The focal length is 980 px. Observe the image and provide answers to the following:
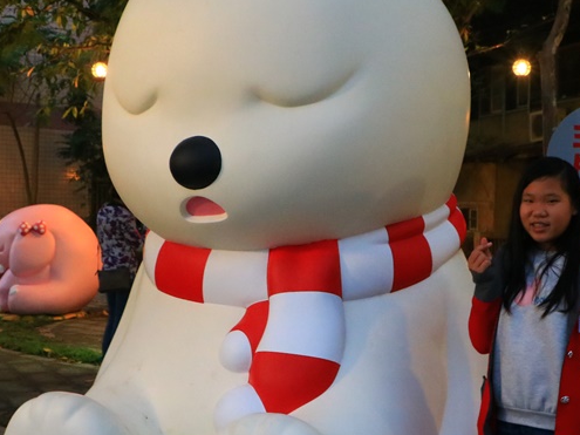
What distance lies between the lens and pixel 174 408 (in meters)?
3.19

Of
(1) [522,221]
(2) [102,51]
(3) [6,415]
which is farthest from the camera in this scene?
(2) [102,51]

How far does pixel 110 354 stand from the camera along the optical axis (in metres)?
3.54

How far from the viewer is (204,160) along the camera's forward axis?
117 inches

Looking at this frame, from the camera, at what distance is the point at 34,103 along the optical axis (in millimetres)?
22550

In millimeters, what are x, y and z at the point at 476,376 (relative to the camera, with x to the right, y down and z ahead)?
(643, 551, 3322)

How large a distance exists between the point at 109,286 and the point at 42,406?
5025 mm

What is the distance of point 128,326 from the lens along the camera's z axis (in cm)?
359

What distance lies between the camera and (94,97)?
2193 centimetres

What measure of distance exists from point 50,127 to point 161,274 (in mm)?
20502

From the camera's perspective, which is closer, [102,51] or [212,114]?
[212,114]

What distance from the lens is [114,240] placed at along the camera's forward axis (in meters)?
7.86

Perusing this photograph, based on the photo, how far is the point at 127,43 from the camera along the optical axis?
129 inches

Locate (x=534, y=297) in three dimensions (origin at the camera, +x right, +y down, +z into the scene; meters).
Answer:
(0.71, 0.23, 2.81)

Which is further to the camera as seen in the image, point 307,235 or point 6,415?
point 6,415

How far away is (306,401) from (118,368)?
2.54ft

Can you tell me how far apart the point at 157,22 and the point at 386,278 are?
109 cm

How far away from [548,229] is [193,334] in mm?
1227

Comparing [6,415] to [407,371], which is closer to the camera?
[407,371]

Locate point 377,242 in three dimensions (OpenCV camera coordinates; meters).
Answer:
(0.29, 0.08, 3.19)

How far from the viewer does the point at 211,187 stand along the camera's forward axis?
9.91 ft

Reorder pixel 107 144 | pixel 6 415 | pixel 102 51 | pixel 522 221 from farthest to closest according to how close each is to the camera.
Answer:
pixel 102 51, pixel 6 415, pixel 107 144, pixel 522 221

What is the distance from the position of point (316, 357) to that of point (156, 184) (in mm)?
748
